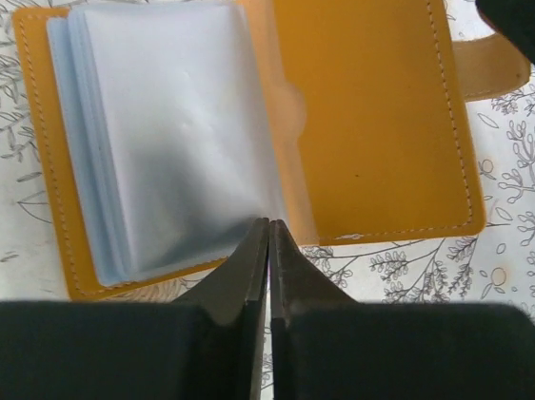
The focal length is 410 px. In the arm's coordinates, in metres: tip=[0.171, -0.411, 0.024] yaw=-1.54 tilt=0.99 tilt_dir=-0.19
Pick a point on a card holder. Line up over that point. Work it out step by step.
Card holder: pixel (367, 147)
Where the gripper would land: (257, 226)
Offset right in the picture ≈ 0.026 m
Offset up in the picture ≈ 0.027 m
Picture right, in the arm's axes = (cos(yaw), sin(yaw)) = (cos(-1.54), sin(-1.54)) = (0.031, -1.000)
Picture up, in the arm's axes = (-sin(yaw), cos(yaw)) = (1.000, 0.031)
Move = offset right × picture right + offset up × picture up = 0.026 × (0.031, -1.000) + 0.027 × (1.000, 0.031) = (0.028, -0.025) m
New position = tip + move = (0.171, -0.411) + (0.028, -0.025) = (0.199, -0.436) m
Length of the move = √(0.028² + (-0.025)²) = 0.038 m
Lined up already (within 0.02 m)? 0.038 ≥ 0.02, so no
